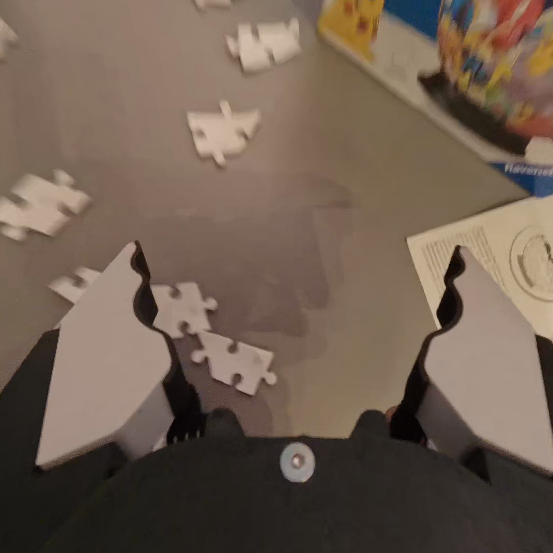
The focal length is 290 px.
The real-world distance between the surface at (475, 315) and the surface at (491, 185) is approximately 15.4 centimetres.
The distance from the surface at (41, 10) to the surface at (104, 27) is 3.2 centimetres.
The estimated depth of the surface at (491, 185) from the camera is 18.5 centimetres.
